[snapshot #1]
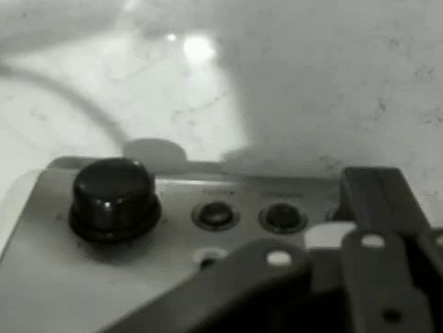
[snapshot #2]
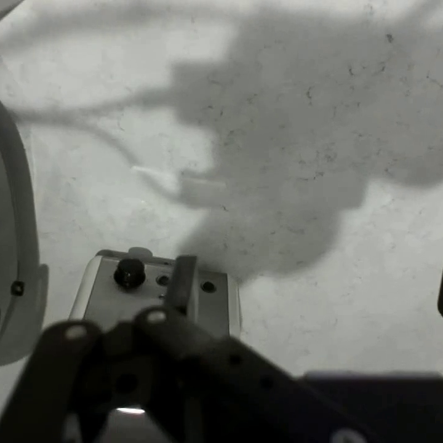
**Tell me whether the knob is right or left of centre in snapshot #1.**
Left.

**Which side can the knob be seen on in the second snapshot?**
Left.

